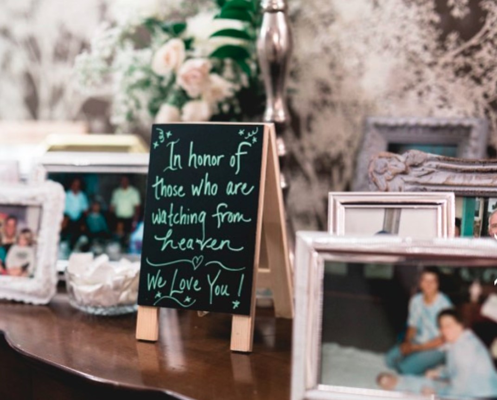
depth of the glass bowl
[A] 54.3 cm
[B] 106.2 cm
[C] 14.2 cm
[D] 27.8 cm
B
Along the camera's optical axis, how much farther is the framed photograph @ 420,139 than the chalkboard a-frame sign @ 212,226?
[A] 8.7 cm
[B] 12.7 cm
[C] 18.6 cm
[D] 5.9 cm
C
Who's closer to the camera, the spot at pixel 490,180 or the spot at pixel 485,133?
[A] the spot at pixel 485,133
[B] the spot at pixel 490,180
B
Tell me how far into the scene the wooden sign frame @ 264,256 sits, measured from the camera.
[A] 107.9 cm
[B] 234.2 cm
A
What's the range from the camera to the spot at pixel 131,244?
[A] 26.4 cm
[B] 55.4 cm
[C] 12.6 cm
[D] 115.9 cm
D
i need the depth for the spot at pixel 206,195
[A] 98.1 cm
[B] 54.3 cm
[C] 16.7 cm
[D] 30.1 cm
A
how far the glass bowl @ 101,296 from the wooden sign frame @ 264,256
[A] 9.6 cm
[B] 20.4 cm
[C] 4.5 cm
B
